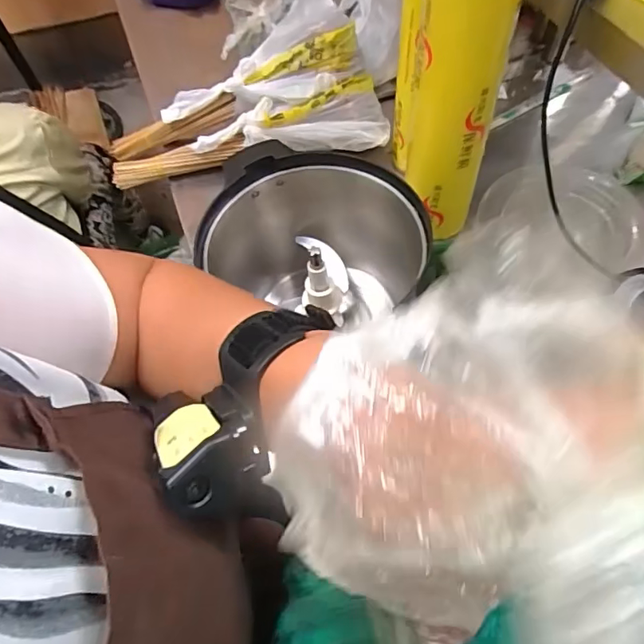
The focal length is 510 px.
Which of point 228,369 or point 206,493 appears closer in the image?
point 206,493

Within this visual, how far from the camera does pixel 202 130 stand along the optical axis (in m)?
0.783

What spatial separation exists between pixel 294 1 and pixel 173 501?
767 millimetres

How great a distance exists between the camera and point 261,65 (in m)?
0.736

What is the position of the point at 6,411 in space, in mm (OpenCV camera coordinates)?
(-118, 33, 201)

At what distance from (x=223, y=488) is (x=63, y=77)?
2416 mm

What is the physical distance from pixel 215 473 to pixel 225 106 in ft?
2.215

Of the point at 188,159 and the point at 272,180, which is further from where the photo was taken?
the point at 188,159

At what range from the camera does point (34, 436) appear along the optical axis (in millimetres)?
204

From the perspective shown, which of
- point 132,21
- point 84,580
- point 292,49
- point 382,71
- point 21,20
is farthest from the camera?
point 21,20

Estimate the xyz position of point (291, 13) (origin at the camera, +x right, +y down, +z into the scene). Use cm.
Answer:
(-4.5, -46.0, 74.4)

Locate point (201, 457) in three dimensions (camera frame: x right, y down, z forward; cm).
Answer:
(-4.7, 5.2, 20.4)

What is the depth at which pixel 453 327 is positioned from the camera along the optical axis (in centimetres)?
12.4

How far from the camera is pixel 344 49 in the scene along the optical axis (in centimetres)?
69.3

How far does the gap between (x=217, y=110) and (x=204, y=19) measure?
42.4 cm

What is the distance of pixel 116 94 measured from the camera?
7.064 feet

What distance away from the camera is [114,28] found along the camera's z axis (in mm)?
1948

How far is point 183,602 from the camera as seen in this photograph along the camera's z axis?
0.203 metres

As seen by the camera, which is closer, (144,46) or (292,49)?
(292,49)

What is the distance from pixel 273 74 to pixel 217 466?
674 mm

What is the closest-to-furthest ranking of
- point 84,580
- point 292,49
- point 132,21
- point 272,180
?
point 84,580, point 272,180, point 292,49, point 132,21

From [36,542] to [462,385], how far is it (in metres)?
0.155

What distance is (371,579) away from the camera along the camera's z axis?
0.482ft
